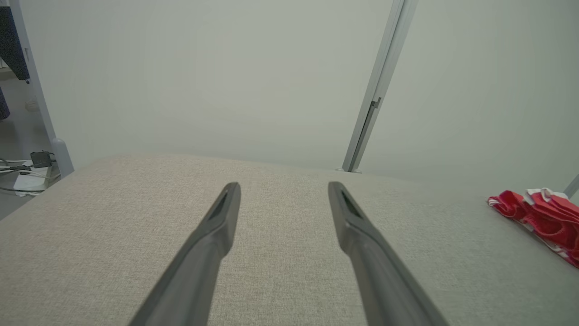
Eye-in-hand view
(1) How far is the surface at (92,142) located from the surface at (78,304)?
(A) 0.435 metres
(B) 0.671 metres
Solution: (B) 0.671 metres
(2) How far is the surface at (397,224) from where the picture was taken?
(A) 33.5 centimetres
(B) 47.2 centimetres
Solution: (A) 33.5 centimetres
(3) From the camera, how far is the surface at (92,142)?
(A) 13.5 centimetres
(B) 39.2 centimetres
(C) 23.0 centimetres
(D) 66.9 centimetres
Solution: (D) 66.9 centimetres
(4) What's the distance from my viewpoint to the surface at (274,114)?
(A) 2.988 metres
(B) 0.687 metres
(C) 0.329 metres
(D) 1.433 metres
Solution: (B) 0.687 metres
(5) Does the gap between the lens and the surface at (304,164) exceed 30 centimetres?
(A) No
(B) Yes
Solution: (B) Yes
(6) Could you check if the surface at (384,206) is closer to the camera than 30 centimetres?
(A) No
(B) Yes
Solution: (A) No
